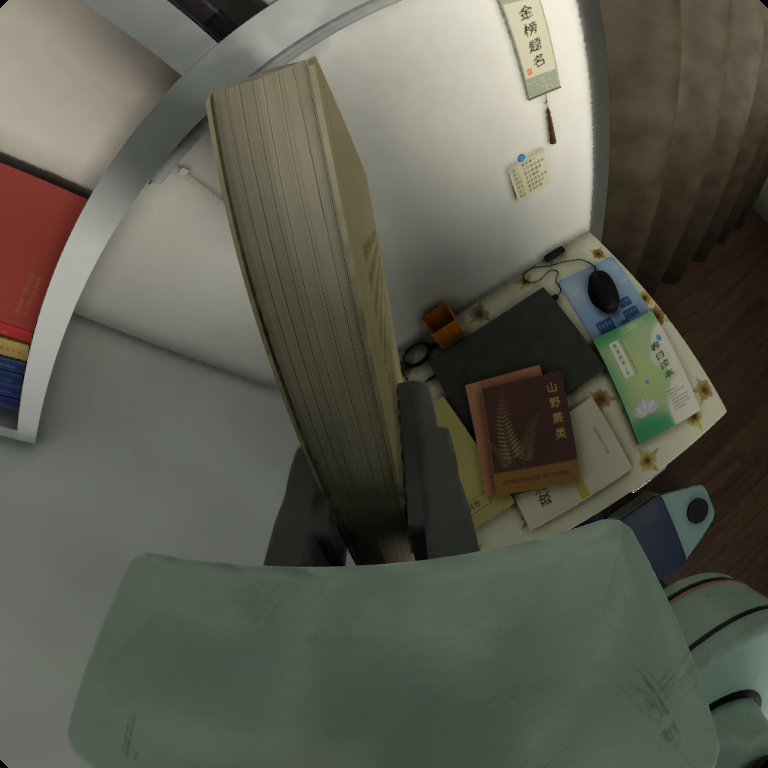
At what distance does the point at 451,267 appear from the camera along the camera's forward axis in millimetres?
659

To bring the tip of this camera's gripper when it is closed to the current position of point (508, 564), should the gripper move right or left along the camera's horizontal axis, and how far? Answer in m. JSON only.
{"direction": "right", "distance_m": 0.019}

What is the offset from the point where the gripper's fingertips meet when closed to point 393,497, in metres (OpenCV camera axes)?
(0.005, 0.026, -0.070)

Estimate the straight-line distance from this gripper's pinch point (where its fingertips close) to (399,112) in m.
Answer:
0.41

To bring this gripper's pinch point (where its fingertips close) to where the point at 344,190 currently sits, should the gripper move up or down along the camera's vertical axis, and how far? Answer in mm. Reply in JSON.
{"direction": "up", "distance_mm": 27}

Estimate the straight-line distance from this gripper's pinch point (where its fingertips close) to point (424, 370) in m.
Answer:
0.70

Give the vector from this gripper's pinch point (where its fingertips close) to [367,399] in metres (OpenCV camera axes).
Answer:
(0.000, 0.005, -0.082)

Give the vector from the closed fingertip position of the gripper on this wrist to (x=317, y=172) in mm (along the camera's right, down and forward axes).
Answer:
(-6, -25, -99)

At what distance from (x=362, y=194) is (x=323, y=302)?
2.56 inches

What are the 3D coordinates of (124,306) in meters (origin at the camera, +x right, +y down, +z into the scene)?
(-0.419, -0.125, 0.394)

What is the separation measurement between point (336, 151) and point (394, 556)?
0.09 metres

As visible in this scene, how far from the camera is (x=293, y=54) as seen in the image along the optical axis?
0.15m

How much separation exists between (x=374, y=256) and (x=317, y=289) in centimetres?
6.5

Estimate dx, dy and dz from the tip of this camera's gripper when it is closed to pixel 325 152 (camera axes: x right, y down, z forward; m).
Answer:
(-0.005, -0.028, -0.100)

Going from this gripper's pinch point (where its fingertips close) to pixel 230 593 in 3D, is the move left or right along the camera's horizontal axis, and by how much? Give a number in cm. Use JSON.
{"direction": "left", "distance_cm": 1.9}

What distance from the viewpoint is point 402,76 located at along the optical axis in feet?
0.92

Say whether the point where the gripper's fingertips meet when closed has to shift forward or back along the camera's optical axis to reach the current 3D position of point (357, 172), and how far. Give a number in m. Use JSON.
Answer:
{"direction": "back", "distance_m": 0.054}

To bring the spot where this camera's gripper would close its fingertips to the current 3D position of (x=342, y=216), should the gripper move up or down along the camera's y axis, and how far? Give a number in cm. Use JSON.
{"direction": "up", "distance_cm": 1.9}

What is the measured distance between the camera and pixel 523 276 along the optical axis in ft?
2.49

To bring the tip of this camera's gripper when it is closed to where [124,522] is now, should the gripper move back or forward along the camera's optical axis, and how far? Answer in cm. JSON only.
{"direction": "forward", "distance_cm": 15.5}
